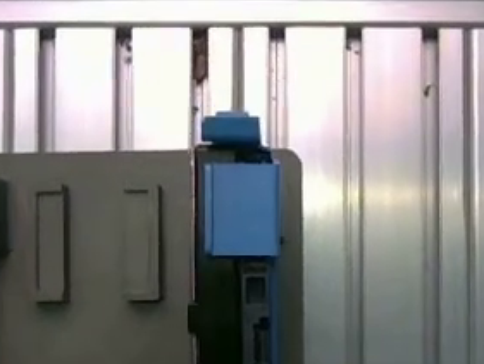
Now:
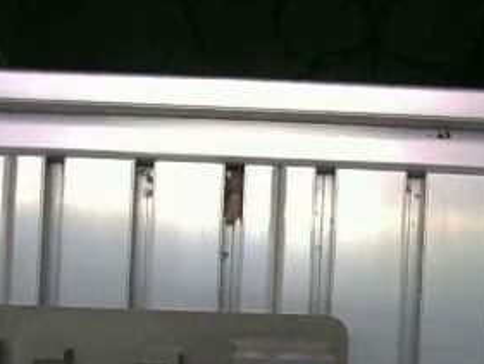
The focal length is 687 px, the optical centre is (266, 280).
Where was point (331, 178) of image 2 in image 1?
[282, 39]
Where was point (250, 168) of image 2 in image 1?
[213, 31]
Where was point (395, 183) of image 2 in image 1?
[336, 39]
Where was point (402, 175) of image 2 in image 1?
[341, 31]
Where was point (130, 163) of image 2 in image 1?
[110, 31]
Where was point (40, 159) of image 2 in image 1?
[34, 31]
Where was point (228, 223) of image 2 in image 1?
[197, 82]
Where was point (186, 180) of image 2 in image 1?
[160, 45]
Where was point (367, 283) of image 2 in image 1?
[317, 124]
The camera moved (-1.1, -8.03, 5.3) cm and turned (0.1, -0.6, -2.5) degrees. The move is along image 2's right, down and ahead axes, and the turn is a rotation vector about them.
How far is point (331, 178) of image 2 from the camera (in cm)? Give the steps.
In image 1: (282, 39)
Lens distortion: small
Without the rotation = (282, 39) rotated by (-0.1, 0.6, 2.5) degrees = (300, 41)
Disparity in y = 41 − 178 = -137 px
Pixels from centre = 41 − 280 = -239 px
Depth = (focal length × move down − pixels from centre × move ahead) / disparity = (687 × (-8.03) − (-239) × 5.3) / (-137) = (-5516.61 − (-1266.7)) / (-137) = -4249.91 / (-137) = 31.0 cm
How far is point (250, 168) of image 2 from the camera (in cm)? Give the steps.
In image 1: (213, 31)
Lens distortion: small
Without the rotation = (213, 31) rotated by (-0.1, 0.6, 2.5) degrees = (231, 31)
Disparity in y = 31 − 168 = -137 px
Pixels from centre = 31 − 280 = -249 px
Depth = (focal length × move down − pixels from centre × move ahead) / disparity = (687 × (-8.03) − (-249) × 5.3) / (-137) = (-5516.61 − (-1319.7)) / (-137) = -4196.91 / (-137) = 30.6 cm
